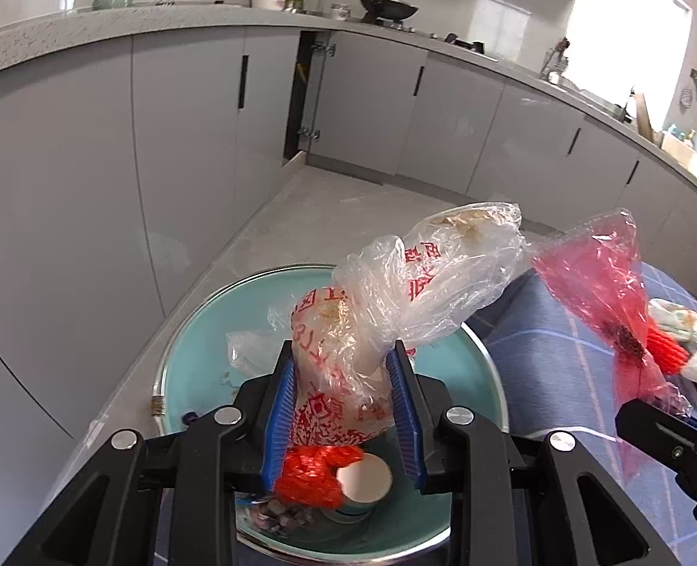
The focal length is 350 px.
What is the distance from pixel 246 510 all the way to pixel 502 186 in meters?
1.747

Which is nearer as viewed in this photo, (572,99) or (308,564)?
(308,564)

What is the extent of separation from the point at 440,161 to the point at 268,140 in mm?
891

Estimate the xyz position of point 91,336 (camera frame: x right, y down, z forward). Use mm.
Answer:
(-484, 109, 524)

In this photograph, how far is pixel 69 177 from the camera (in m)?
0.370

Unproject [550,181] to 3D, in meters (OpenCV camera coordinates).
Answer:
(1.034, -0.504, 1.515)

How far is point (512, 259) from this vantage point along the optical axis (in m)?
0.137

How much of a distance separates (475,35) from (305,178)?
1339 mm

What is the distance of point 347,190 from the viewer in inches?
65.01

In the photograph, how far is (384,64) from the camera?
1349 millimetres

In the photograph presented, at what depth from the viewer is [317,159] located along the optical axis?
1.731 m

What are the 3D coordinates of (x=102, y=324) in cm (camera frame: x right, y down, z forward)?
(-47.7, 8.7, 55.5)

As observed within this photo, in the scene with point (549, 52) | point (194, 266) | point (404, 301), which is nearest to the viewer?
point (404, 301)

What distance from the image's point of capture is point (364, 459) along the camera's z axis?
0.975 ft

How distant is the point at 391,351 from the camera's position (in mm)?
110

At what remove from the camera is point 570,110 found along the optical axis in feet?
4.121

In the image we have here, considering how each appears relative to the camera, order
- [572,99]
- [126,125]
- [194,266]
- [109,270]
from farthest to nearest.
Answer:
[572,99]
[194,266]
[109,270]
[126,125]

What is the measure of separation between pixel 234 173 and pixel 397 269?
0.949 metres

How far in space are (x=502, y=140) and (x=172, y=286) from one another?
4.974 ft

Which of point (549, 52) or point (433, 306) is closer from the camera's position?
point (433, 306)

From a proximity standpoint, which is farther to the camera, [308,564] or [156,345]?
[156,345]

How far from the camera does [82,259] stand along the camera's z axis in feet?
1.496

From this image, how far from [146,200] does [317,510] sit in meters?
0.607
